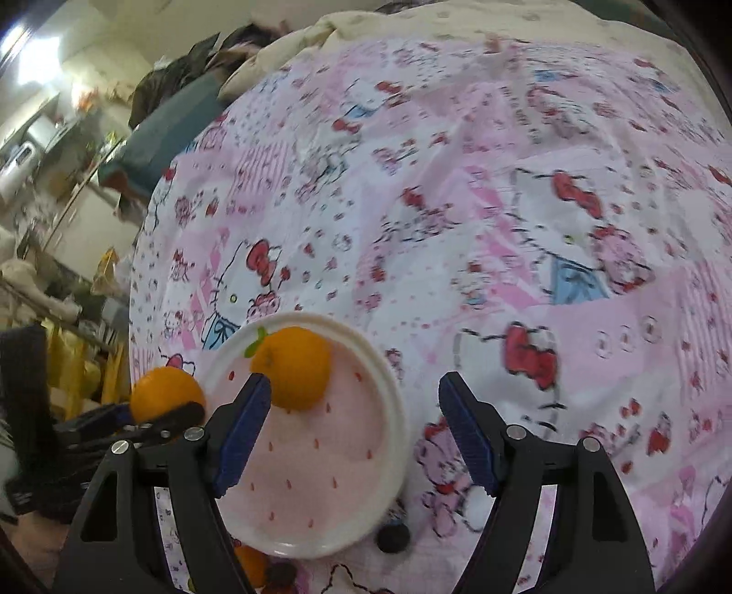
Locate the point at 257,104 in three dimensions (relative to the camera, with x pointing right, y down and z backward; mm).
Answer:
(-185, -379, -415)

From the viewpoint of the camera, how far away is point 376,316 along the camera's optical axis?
0.219 meters

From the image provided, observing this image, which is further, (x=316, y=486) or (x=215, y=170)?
(x=215, y=170)

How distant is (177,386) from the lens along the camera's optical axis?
0.169 metres

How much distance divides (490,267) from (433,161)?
12.9 cm

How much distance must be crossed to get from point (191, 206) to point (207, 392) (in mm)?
298

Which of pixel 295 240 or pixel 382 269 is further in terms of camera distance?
pixel 295 240

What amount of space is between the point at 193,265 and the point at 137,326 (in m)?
0.149

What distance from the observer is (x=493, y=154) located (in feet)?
0.762

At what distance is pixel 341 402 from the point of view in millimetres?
204

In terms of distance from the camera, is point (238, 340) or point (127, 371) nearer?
point (238, 340)

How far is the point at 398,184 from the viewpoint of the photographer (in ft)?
0.862

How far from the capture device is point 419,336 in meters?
0.196

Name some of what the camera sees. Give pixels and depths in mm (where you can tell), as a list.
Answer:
- small dark round fruit (393, 537): 135 mm
- cream quilt (389, 23)

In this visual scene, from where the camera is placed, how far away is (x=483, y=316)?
174 mm

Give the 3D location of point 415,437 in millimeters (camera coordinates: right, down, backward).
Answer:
(39, 85, -164)

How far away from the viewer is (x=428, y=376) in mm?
179
